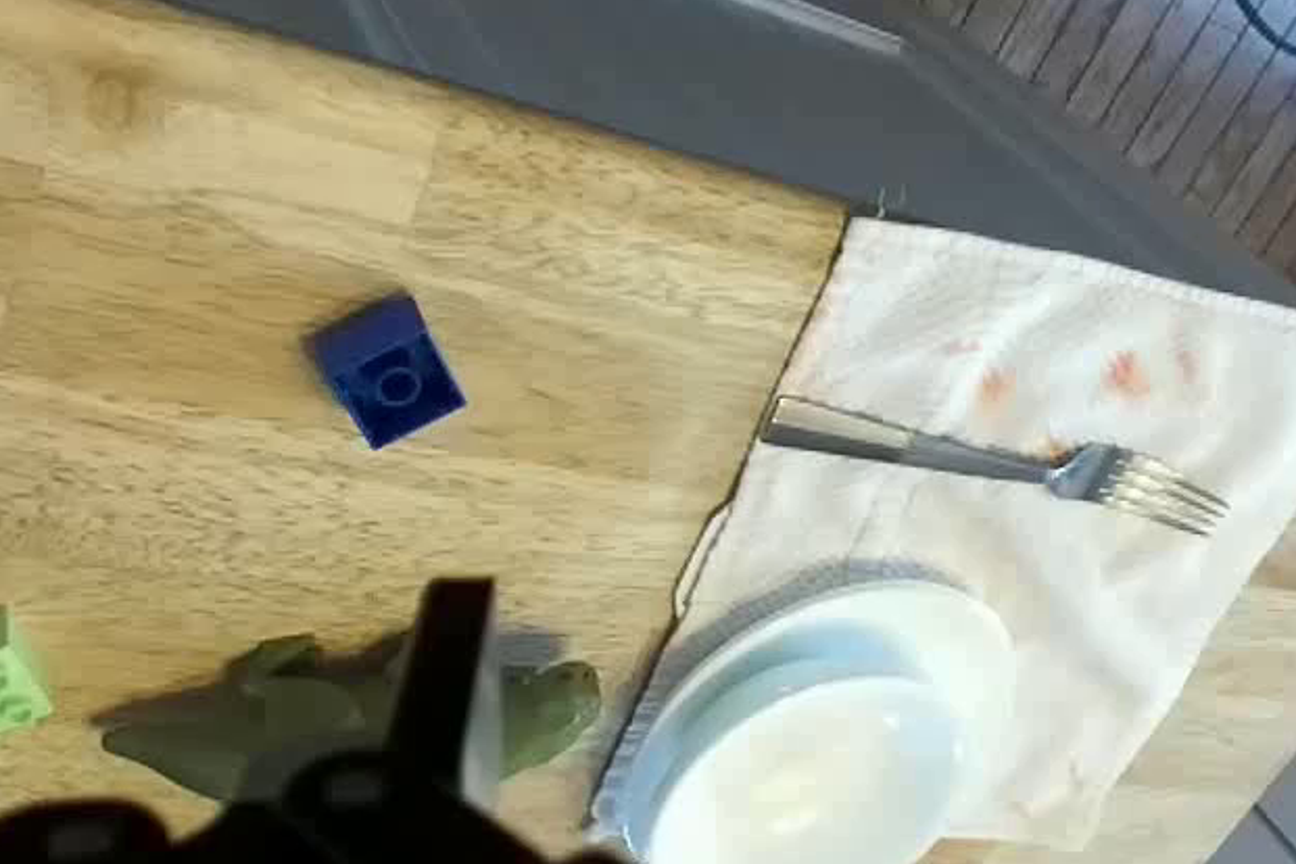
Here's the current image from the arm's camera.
the blue block distance from lens (cm) = 44.6
